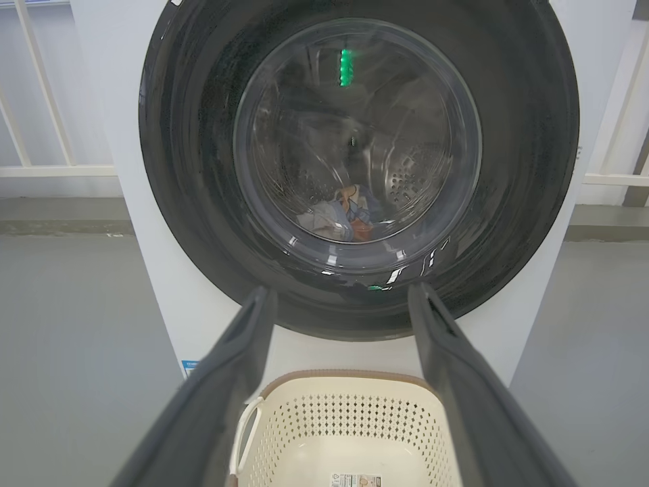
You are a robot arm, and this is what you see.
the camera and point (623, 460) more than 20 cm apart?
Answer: Yes
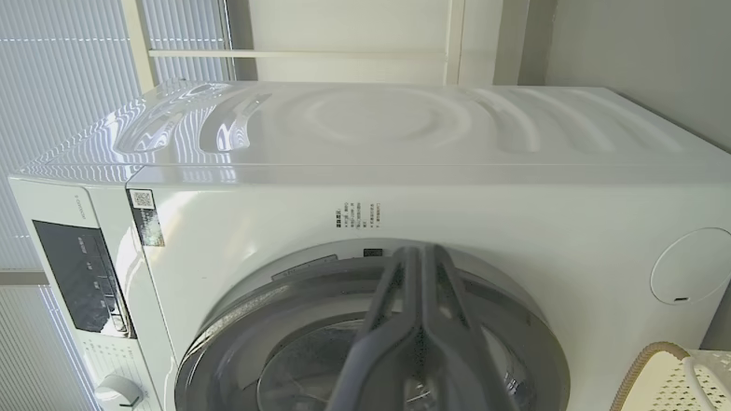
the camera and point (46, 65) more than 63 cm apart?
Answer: Yes
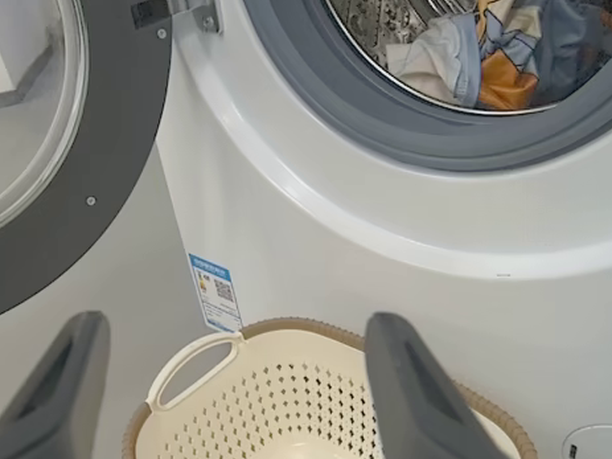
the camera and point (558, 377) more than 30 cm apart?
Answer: Yes
